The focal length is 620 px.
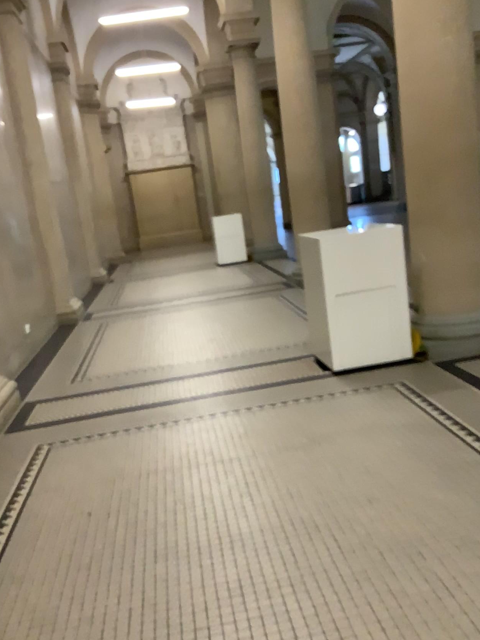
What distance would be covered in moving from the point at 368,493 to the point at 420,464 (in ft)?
1.18

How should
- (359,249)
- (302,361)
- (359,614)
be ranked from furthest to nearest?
(302,361)
(359,249)
(359,614)

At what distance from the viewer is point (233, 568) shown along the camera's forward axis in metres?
2.32

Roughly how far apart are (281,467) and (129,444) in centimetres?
105

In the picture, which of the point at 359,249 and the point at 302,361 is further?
the point at 302,361

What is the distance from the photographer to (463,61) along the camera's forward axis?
4.29 m

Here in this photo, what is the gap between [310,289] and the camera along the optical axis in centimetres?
457

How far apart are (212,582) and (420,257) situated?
10.2 feet

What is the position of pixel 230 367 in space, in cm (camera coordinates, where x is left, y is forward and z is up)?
(8, 492, -37)

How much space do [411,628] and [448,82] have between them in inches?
142

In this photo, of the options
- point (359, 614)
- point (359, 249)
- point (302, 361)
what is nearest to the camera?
point (359, 614)

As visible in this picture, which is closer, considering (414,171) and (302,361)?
(414,171)

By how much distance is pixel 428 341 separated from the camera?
4.69 metres

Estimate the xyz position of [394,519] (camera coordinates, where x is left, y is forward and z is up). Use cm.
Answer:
(-62, 250, -80)

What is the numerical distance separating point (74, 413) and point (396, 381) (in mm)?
2251

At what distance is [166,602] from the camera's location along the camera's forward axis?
7.13 ft

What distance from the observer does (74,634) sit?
2076mm

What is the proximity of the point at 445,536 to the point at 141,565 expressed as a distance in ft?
3.86

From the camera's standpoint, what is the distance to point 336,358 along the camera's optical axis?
14.7ft

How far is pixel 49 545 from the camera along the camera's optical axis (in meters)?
2.68

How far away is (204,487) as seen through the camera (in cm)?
300

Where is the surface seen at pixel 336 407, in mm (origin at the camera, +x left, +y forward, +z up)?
(-601, 3863, -543)

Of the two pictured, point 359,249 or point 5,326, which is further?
point 5,326
